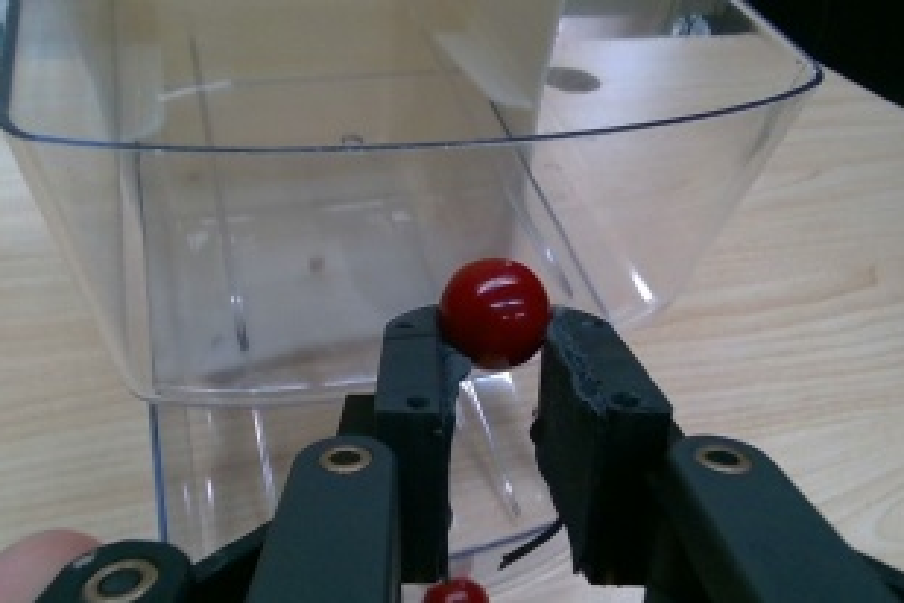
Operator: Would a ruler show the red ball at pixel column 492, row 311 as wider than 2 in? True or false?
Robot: False.
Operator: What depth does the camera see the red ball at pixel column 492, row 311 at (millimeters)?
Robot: Close to 102 mm.
